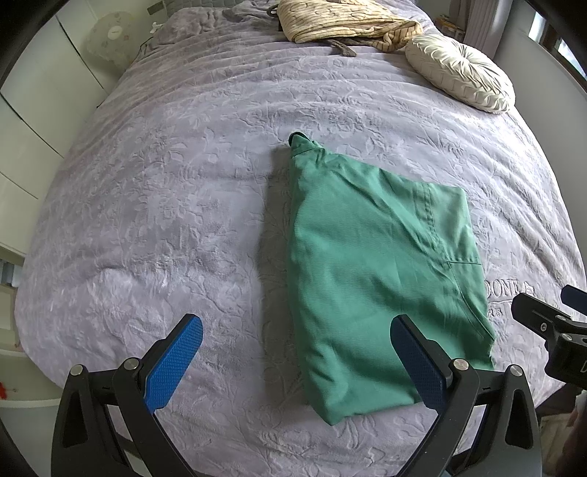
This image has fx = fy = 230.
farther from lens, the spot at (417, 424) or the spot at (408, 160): the spot at (408, 160)
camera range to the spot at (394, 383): 212 mm
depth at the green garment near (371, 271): 250 mm
